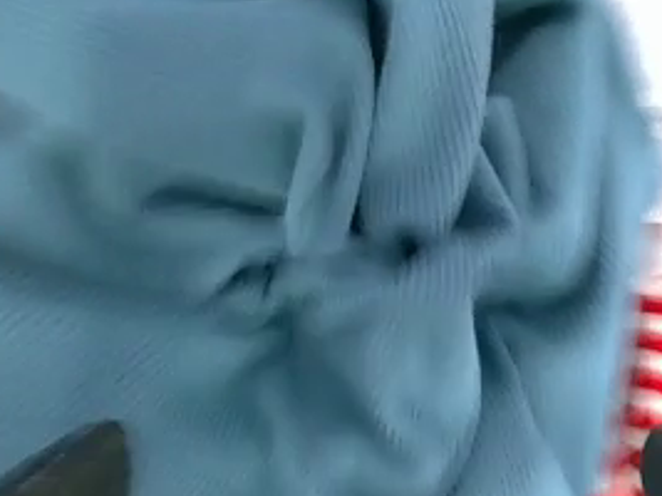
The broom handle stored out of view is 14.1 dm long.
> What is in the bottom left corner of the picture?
It is a dark, blurry rounded tip, likely one of the gripper's fingers.
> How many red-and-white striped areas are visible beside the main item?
There is one, along the right edge.
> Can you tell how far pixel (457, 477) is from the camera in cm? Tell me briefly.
19 cm from the camera.
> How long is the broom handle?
The broom handle is 14.1 dm long.
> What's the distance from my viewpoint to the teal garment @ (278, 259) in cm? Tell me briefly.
Approximately 18 cm.
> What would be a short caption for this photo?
Close-up of bunched blue ribbed fabric
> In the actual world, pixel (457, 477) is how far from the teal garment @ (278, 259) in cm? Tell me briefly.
5 cm
